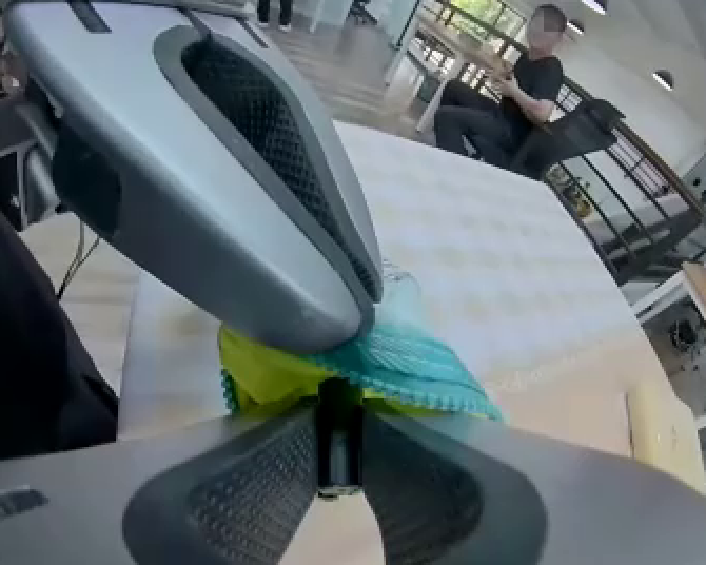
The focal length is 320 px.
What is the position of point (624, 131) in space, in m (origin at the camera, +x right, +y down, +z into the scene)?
(2.016, -1.040, 1.770)

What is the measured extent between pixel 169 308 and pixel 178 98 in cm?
19.2

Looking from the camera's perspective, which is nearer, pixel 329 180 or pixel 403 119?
pixel 329 180

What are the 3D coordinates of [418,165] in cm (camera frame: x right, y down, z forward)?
(11.0, -19.2, 49.9)

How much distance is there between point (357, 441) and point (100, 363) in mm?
1050

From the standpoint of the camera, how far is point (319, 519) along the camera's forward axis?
18.9 cm

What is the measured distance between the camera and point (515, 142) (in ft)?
5.192

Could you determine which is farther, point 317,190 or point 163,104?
point 317,190

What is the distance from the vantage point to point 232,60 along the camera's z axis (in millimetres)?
97

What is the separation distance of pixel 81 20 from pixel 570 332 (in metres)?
0.549

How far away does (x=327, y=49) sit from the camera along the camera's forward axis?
3.092 meters

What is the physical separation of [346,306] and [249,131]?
0.078 metres

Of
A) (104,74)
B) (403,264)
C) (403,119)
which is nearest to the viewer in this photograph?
(104,74)

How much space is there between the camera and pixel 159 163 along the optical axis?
6.0cm

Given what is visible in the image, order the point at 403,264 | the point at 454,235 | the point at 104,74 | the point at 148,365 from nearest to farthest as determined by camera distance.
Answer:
the point at 104,74
the point at 148,365
the point at 403,264
the point at 454,235

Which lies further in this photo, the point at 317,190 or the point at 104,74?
the point at 317,190

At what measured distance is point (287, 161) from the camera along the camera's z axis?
10.9 centimetres

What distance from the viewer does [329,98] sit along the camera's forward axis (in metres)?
2.386

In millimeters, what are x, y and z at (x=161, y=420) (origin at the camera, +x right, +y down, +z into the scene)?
(-123, 93, 182)

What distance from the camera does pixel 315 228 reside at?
90 millimetres

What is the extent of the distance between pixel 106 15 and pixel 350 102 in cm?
284.1

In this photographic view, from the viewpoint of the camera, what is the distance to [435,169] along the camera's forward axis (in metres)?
0.515

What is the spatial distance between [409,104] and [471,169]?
2976 mm
